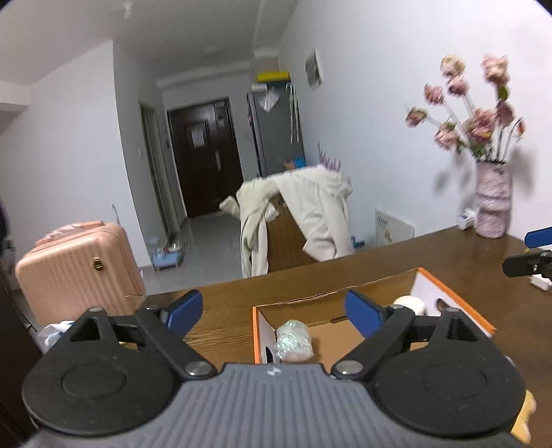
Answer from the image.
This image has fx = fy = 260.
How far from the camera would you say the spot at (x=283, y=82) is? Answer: About 2.7 meters.
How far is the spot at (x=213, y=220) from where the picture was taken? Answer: About 4.3 meters.
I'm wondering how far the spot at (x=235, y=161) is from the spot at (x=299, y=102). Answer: About 2.1 meters.
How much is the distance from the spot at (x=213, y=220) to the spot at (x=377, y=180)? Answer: About 3.3 meters.
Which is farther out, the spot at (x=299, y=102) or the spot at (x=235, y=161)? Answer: The spot at (x=235, y=161).
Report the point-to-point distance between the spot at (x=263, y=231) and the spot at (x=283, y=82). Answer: About 2.4 meters.
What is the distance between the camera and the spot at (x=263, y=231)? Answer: About 1.1 meters.
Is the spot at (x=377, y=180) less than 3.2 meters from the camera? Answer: Yes.
